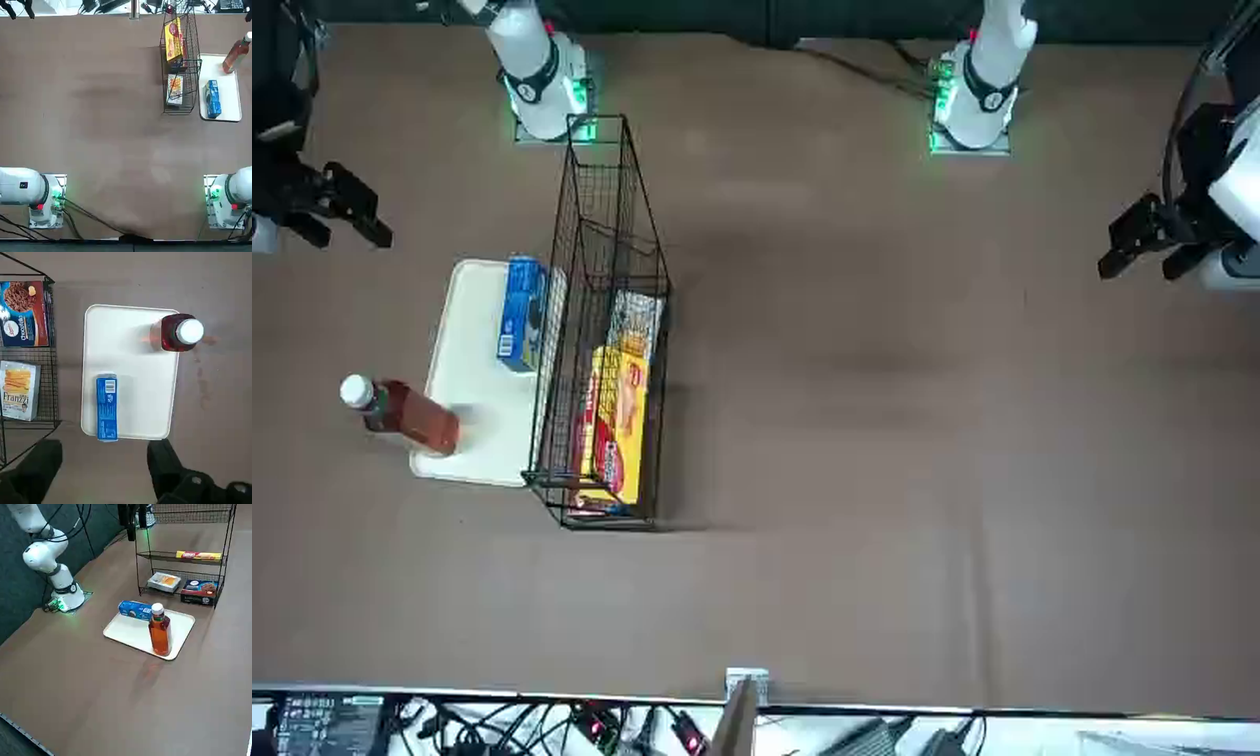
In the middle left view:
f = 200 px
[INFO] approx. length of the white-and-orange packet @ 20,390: 16.2 centimeters
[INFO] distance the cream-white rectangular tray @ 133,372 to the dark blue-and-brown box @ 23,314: 32.3 centimeters
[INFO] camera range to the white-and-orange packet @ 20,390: 55.0 centimeters
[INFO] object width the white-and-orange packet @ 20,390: 10.1 centimeters
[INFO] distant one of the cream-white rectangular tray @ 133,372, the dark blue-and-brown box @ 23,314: The cream-white rectangular tray
